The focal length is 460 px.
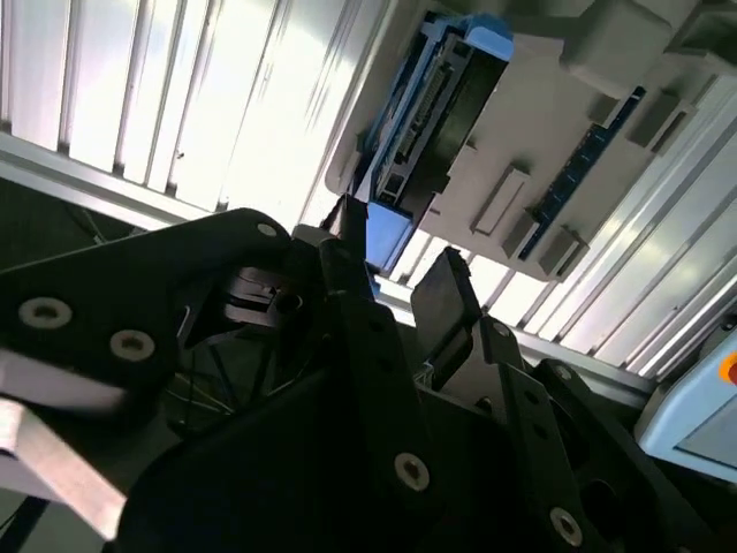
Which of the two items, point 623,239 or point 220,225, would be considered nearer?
point 220,225

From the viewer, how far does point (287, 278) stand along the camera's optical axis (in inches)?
4.27

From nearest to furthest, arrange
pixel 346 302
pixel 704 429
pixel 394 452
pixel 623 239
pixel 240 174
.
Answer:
pixel 394 452 < pixel 346 302 < pixel 240 174 < pixel 623 239 < pixel 704 429

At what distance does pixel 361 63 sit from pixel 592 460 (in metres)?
0.279

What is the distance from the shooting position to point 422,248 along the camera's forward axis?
0.377 meters

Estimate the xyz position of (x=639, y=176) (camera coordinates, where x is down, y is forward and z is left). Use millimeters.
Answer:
(-73, 342, -206)

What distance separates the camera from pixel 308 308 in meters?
0.109

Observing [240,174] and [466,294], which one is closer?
[466,294]

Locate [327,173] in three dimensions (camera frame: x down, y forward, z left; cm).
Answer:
(-7.4, 34.0, 2.9)

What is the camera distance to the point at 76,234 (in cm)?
128.9

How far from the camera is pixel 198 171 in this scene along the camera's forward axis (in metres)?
0.345

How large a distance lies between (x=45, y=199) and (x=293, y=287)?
1437 mm

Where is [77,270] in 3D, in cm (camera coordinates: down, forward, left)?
(0.0, 7.5, 4.8)

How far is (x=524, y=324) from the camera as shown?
41.7cm

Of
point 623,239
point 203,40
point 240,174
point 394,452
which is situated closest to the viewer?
point 394,452

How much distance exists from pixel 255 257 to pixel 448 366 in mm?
61

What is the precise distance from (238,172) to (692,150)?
13.29 inches

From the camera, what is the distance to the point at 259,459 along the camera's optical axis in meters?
0.066

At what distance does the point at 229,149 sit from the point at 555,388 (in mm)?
292

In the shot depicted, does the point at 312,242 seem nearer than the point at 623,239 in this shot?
Yes

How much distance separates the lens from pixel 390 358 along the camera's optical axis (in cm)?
8.5

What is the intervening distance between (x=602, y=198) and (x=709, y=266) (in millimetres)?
128

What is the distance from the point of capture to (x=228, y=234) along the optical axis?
0.337 ft
